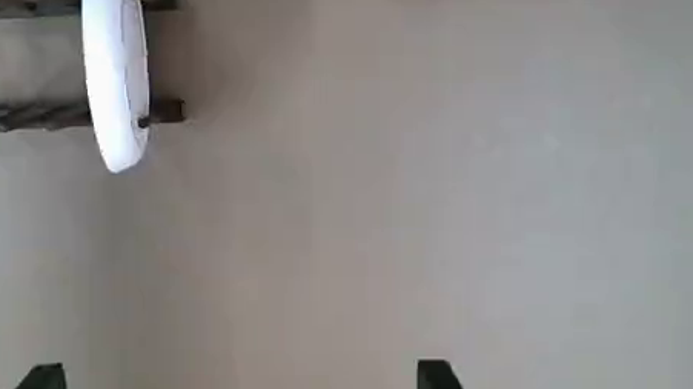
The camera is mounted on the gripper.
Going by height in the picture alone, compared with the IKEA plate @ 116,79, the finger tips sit lower.
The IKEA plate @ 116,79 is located 12 inches from the end effector's fingertips.
